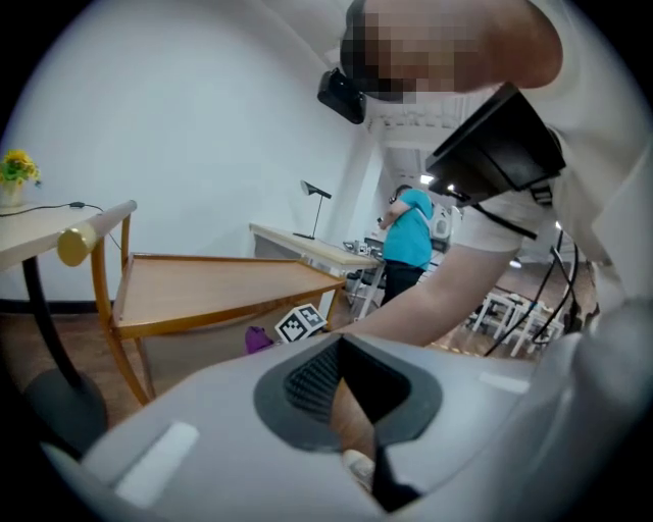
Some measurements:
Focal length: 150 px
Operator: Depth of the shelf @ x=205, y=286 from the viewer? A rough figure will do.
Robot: 25 centimetres
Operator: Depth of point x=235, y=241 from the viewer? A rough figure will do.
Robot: 112 centimetres
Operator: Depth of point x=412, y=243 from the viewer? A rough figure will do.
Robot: 102 centimetres
